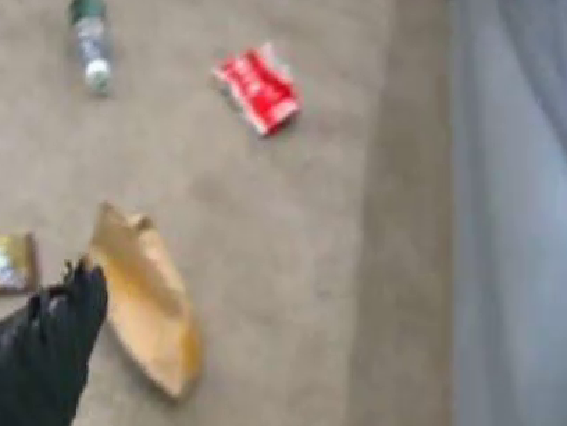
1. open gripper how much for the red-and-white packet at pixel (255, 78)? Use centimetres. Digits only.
9.7
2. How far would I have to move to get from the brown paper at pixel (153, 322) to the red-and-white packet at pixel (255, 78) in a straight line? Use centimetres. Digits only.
49.6
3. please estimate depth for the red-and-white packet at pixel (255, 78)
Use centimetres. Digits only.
106.0
